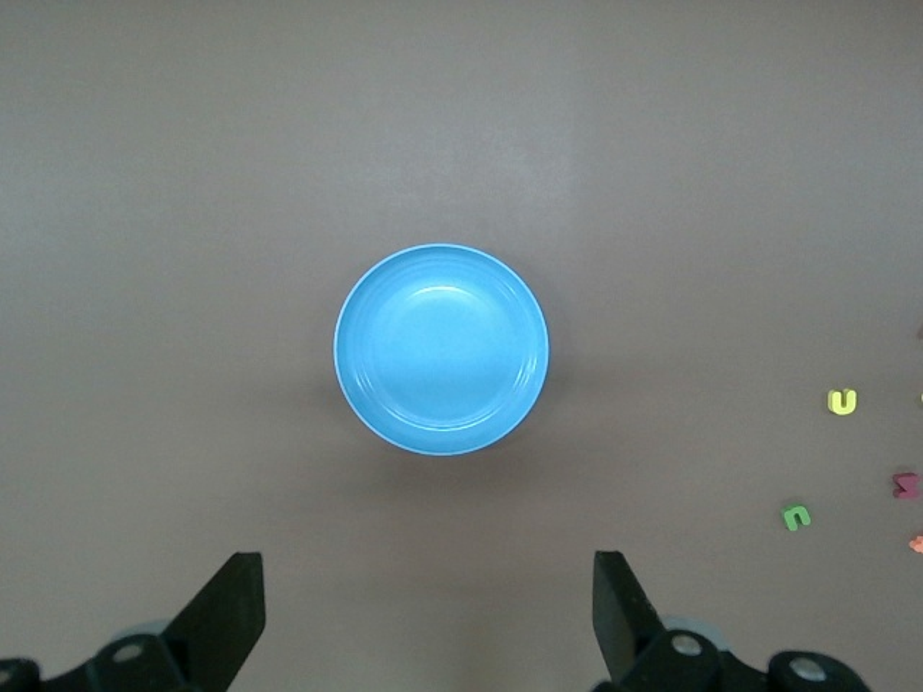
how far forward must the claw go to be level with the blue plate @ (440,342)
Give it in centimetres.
37.1 cm
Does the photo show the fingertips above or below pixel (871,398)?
below
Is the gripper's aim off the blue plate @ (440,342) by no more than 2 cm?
no
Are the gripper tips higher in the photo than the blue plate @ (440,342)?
no
